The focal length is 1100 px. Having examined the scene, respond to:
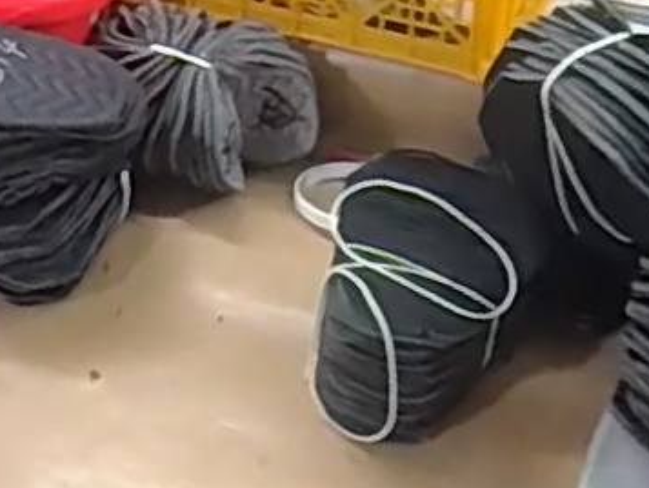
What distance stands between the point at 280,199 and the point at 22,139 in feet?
0.57

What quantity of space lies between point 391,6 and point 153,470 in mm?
301

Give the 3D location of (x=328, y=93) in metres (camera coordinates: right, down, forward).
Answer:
(0.002, -0.097, 0.712)

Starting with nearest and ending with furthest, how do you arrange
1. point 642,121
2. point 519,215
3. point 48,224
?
point 642,121 → point 519,215 → point 48,224

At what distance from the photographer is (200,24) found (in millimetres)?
658

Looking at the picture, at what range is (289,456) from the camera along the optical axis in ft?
1.84

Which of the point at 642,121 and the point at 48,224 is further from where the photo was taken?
the point at 48,224

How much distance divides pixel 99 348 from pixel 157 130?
0.446 feet

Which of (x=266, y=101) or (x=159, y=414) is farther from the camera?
(x=266, y=101)

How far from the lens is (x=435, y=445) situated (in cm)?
55.4

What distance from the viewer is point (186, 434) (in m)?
0.57

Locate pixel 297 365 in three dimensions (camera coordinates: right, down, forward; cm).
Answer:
(-1.5, 6.6, 60.1)

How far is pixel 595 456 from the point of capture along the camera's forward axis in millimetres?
502

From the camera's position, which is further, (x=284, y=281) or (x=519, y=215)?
(x=284, y=281)

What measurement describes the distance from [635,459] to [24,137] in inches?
13.31

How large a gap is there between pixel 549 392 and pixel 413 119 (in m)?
0.21

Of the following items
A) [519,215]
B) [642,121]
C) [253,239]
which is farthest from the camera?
[253,239]

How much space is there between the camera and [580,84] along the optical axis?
481 millimetres

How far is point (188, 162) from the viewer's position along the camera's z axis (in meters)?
0.65

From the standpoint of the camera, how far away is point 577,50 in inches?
19.37

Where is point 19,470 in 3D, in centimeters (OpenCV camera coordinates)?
(-15.5, 11.5, 55.1)

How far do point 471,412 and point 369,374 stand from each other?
0.07 m

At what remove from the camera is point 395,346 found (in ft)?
1.65
